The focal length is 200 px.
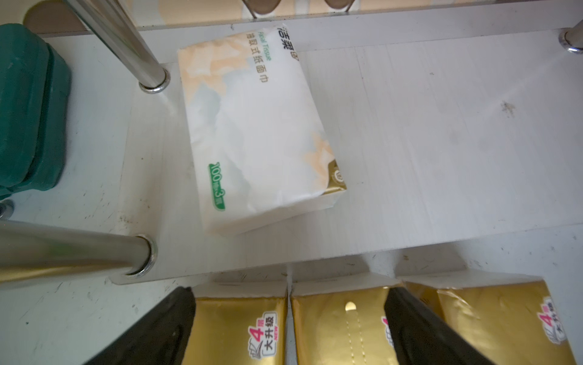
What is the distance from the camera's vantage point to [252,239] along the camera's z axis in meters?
0.161

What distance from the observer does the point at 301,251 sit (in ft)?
0.521

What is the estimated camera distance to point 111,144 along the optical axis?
0.843 ft

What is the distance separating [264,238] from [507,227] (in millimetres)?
196

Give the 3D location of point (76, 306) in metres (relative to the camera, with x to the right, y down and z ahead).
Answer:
(-0.216, 0.117, 0.204)

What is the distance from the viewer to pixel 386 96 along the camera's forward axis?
0.200 meters

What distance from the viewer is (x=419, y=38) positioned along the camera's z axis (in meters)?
0.316

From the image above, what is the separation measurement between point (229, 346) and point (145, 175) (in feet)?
0.473

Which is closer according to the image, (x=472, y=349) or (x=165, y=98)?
(x=472, y=349)

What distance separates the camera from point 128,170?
0.586 ft

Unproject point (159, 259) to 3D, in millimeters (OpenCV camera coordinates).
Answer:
(-101, 56, 157)

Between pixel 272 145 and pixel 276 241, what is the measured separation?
0.244 feet

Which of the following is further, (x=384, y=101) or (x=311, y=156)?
(x=384, y=101)

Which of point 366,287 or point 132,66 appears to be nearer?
point 366,287

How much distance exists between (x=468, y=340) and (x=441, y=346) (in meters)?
0.118

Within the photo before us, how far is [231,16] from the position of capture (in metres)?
0.339

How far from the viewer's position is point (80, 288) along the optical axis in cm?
20.9
